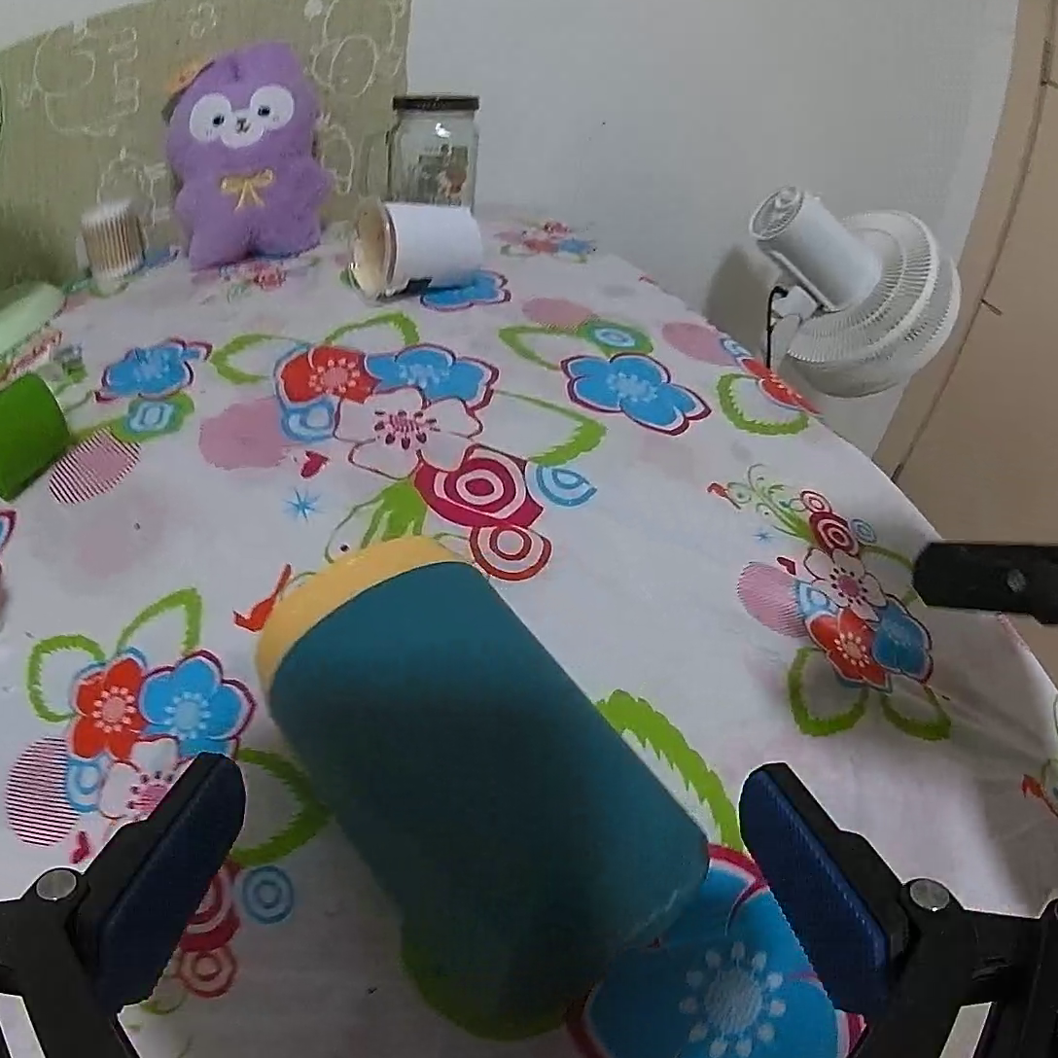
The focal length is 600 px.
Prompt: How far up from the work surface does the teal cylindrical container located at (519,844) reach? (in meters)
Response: approximately 0.057 meters

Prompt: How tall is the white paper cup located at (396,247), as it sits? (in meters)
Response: approximately 0.064 meters

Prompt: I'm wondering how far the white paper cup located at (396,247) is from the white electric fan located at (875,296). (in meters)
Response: approximately 0.577 meters

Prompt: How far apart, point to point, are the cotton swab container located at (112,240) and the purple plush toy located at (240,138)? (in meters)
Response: approximately 0.158 meters

